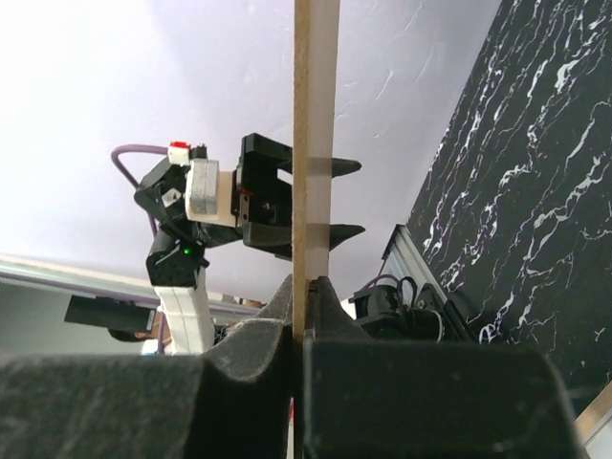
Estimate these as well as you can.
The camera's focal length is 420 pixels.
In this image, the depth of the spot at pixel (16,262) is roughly 897 mm.
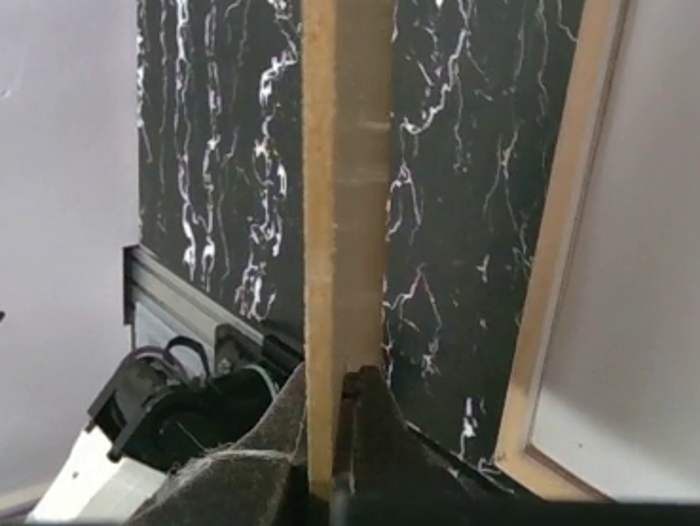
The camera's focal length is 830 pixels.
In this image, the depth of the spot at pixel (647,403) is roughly 411 mm.
